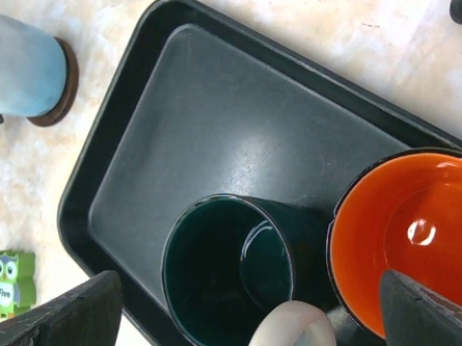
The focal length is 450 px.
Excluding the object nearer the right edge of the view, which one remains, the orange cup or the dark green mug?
The dark green mug.
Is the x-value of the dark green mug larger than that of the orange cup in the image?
No.
